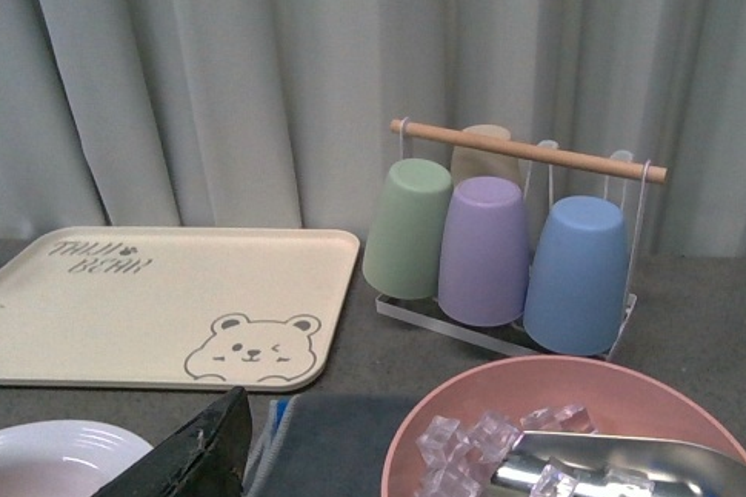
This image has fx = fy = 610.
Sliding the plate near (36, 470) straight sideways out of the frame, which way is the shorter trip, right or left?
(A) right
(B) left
(B)
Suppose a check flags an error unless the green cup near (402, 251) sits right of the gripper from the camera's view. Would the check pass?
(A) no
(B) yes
(A)
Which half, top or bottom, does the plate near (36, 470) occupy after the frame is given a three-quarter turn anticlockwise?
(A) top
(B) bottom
(A)
